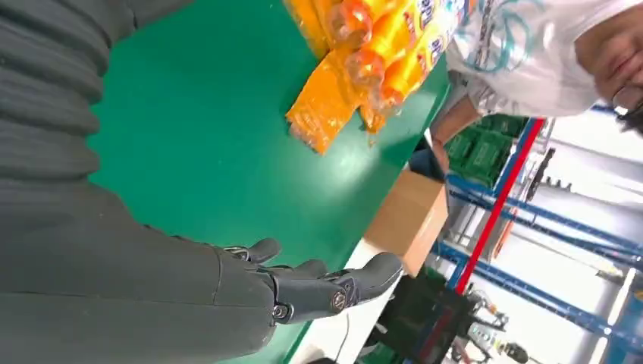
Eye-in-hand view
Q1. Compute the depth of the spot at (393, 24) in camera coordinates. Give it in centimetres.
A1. 46

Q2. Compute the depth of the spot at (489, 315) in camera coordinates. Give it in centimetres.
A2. 329

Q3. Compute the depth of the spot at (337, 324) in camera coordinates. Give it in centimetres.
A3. 89

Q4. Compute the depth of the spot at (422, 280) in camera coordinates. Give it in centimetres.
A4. 186

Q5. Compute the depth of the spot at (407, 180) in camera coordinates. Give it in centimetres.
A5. 82

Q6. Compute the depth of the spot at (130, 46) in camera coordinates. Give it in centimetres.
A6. 27

